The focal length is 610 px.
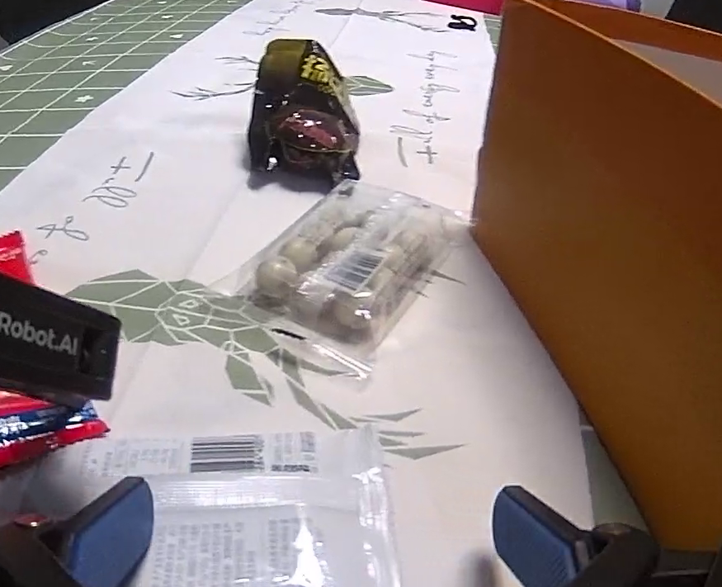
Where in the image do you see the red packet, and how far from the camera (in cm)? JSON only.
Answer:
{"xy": [6, 433], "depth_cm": 15.5}

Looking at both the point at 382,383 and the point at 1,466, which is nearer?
the point at 1,466

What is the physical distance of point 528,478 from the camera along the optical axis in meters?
0.178

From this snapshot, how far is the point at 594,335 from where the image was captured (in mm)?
194

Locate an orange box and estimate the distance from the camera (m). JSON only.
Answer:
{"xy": [707, 285], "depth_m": 0.140}

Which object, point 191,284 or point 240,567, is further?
point 191,284

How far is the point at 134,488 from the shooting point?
11.5cm

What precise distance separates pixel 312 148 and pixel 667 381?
20.8 cm

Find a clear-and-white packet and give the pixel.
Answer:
(270,532)

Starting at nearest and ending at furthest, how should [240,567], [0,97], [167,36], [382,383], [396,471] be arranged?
[240,567] → [396,471] → [382,383] → [0,97] → [167,36]

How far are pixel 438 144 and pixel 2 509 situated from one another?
306mm

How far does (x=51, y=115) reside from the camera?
38.9cm

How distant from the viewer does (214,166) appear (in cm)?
32.6

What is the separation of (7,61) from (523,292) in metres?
0.546

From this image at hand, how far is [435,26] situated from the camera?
638 mm

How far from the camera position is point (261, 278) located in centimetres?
23.5

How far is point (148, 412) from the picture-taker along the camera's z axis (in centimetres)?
18.7

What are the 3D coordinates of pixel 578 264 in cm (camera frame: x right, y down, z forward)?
(7.3, -1.1, 19.9)

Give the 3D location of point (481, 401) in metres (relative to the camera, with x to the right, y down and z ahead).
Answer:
(0.040, 0.036, 0.202)

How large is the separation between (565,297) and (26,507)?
0.187 m
